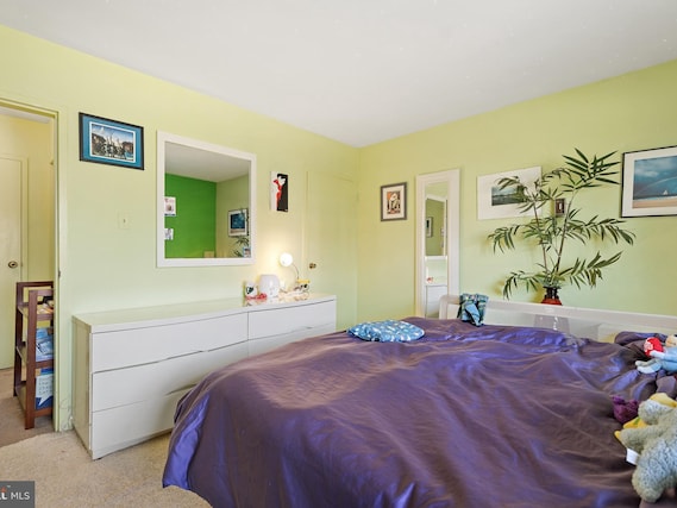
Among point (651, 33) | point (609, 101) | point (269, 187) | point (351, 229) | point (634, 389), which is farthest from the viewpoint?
point (351, 229)

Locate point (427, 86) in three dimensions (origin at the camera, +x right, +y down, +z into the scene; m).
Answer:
(0.68, -1.28, 2.57)

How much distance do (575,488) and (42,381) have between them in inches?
111

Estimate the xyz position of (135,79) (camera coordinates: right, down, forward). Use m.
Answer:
(-1.45, -1.24, 2.35)

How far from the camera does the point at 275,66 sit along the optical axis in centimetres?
230

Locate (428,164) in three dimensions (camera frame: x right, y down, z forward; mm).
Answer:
(918, -909, 3418)

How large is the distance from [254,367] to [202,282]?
1.61 metres

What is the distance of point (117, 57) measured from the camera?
219cm

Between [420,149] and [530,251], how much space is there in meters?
1.47

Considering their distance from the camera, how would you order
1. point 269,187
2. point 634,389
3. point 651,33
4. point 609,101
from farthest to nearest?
1. point 269,187
2. point 609,101
3. point 651,33
4. point 634,389

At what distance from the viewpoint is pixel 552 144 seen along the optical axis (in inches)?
106

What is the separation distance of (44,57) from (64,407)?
2.19m

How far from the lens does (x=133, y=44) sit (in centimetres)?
205

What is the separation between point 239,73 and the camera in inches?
94.1

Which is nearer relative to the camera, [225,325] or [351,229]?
[225,325]

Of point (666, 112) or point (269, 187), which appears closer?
point (666, 112)

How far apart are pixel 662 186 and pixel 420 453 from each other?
259 centimetres

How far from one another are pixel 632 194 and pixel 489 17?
5.22 ft

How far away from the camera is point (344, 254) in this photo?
3965mm

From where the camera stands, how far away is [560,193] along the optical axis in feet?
8.65

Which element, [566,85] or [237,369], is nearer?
[237,369]

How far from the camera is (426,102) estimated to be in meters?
2.85

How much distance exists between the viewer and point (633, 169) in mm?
2343
